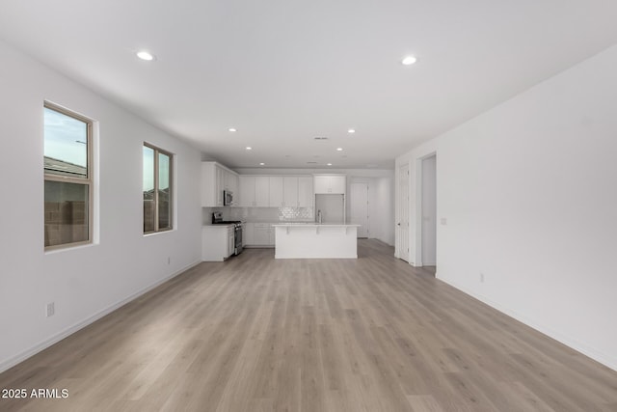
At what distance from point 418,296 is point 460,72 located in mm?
3032

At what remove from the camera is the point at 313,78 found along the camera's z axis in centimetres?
289

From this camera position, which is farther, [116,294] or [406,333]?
[116,294]

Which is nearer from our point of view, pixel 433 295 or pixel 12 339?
pixel 12 339

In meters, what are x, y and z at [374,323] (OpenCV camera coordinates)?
(0.76, 1.36, 3.20)

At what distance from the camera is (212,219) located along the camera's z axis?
25.2 feet

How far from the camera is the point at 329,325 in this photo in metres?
3.15

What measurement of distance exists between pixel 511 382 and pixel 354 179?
9174 millimetres

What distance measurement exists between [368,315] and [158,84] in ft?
11.9

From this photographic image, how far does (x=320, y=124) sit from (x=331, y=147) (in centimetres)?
169

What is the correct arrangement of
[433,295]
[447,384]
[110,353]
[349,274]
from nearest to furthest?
[447,384] < [110,353] < [433,295] < [349,274]

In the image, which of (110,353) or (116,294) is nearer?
(110,353)

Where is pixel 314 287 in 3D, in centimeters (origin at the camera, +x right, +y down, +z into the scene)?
(11, 138, 471)

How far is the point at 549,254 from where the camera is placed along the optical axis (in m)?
2.92

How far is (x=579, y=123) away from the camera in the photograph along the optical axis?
8.59 feet

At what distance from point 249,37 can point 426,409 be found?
2.98 metres

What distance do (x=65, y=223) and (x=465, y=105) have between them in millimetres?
4965

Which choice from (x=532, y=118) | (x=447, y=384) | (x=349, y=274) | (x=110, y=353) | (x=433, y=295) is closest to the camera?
(x=447, y=384)

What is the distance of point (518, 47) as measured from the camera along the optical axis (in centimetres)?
231

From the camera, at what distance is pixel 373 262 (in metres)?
6.67

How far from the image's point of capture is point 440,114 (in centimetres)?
399

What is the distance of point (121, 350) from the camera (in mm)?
2588

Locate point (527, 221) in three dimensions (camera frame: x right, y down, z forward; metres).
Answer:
(2.52, 0.18, 3.19)
